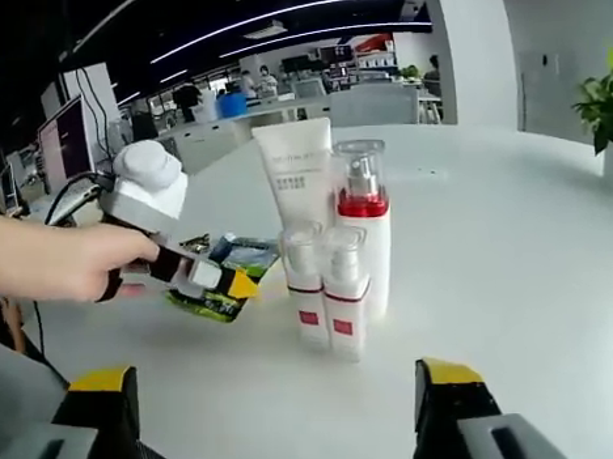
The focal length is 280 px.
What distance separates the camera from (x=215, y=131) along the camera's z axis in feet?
8.44

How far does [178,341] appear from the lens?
0.849ft

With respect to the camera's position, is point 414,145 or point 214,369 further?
point 414,145

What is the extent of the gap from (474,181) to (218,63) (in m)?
5.76

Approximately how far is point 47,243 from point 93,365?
20.3cm

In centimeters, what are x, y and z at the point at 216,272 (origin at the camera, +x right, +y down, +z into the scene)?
(-8.1, 3.9, 23.7)

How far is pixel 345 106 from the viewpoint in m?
1.20

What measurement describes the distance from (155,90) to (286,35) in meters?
2.90

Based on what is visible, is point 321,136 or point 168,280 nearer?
point 321,136

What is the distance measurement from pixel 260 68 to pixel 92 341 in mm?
5835

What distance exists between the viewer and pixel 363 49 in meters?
4.66

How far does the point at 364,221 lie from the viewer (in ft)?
0.64

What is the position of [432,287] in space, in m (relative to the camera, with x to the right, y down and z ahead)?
(0.140, 0.061, 0.275)

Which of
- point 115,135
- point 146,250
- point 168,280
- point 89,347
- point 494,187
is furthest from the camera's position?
point 115,135

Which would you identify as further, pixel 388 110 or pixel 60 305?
pixel 388 110

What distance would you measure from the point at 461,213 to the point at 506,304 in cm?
19.4

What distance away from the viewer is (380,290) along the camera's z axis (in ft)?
0.75

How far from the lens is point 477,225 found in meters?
0.35

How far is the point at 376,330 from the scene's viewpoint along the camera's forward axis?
0.24 metres

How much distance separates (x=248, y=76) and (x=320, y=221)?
19.188 ft

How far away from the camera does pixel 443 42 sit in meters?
1.92

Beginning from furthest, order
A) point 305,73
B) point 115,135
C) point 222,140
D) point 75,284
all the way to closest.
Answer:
point 305,73 → point 115,135 → point 222,140 → point 75,284

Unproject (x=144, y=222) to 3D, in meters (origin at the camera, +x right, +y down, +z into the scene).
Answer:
(-0.131, -0.007, 0.198)
